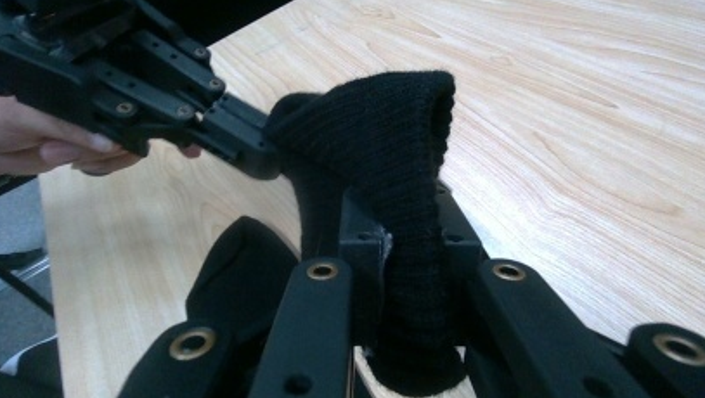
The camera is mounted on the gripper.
Subtracting the depth of the ribbed sock @ (388, 127) from that of point (298, 35) gives 13.9 inches.
The nearer to the camera, of point (40, 277) and point (565, 187), is point (565, 187).
The camera's distance to point (551, 12) comes out to 14.2 inches.
Measured from the camera, the farther of point (478, 379) and point (252, 73) is point (252, 73).
